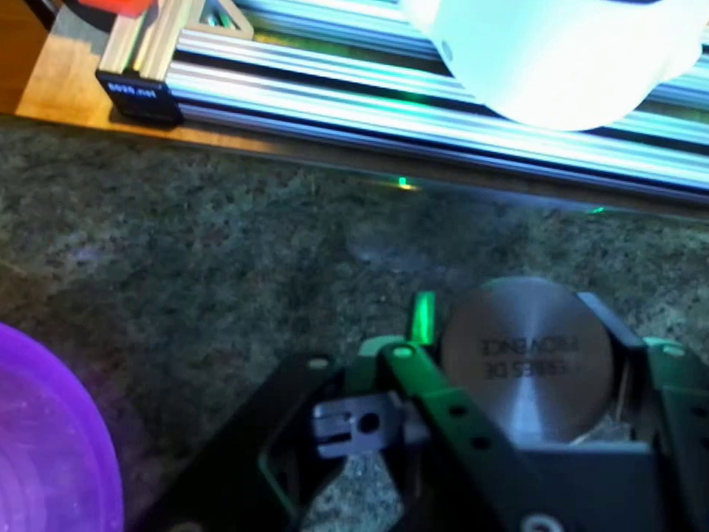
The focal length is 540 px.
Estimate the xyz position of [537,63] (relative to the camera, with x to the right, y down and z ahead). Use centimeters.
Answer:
(9.3, -10.4, 27.0)

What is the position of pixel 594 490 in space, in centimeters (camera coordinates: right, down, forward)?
(3.8, 3.6, 8.3)

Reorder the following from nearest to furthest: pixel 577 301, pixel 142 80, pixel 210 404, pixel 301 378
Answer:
pixel 301 378 < pixel 577 301 < pixel 210 404 < pixel 142 80

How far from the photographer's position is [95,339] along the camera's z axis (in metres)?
0.252

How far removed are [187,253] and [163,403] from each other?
0.069m

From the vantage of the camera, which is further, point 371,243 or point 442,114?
point 442,114

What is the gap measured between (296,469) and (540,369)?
67 mm

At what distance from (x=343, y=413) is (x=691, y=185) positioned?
28.3 cm

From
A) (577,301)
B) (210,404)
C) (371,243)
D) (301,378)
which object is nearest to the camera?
(301,378)

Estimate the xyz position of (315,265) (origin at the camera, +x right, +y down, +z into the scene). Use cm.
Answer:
(-1.8, 0.0, 26.5)

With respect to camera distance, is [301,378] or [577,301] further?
[577,301]

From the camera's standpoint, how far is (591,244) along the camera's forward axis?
0.893 ft

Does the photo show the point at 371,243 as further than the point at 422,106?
No

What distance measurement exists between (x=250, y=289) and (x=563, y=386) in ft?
0.541

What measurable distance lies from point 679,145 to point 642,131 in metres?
0.024

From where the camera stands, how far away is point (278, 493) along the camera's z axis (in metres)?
0.089

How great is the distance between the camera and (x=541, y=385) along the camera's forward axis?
0.133m

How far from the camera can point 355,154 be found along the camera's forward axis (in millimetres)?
325

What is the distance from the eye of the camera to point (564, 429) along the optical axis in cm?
12.8

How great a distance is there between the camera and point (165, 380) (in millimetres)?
246

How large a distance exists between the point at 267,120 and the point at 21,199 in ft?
0.417

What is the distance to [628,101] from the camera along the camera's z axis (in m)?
0.295

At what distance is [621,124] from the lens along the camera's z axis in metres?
0.305
